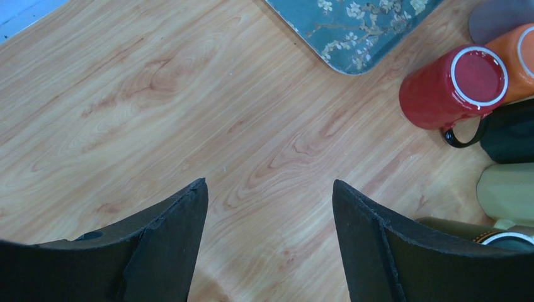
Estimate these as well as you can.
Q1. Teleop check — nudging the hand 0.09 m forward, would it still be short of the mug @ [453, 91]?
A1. Yes.

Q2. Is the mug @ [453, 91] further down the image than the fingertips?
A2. No.

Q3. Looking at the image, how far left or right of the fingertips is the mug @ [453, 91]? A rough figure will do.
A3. Right 0.20 m.

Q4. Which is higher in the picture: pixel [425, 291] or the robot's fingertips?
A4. The robot's fingertips.

